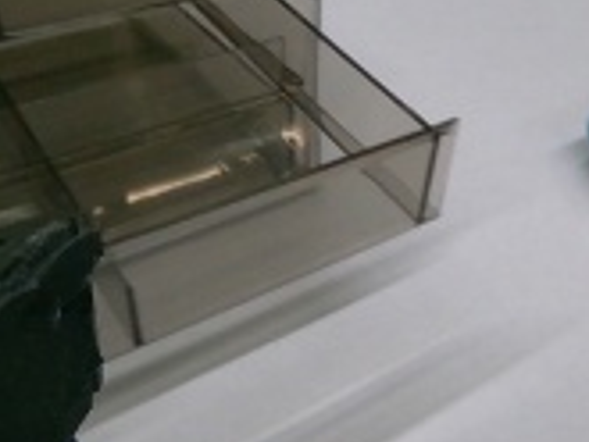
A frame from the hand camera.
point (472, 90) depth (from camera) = 11.8in
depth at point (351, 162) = 6.3in
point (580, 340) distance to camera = 7.9in
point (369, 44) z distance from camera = 12.9in
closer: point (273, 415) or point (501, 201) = point (273, 415)
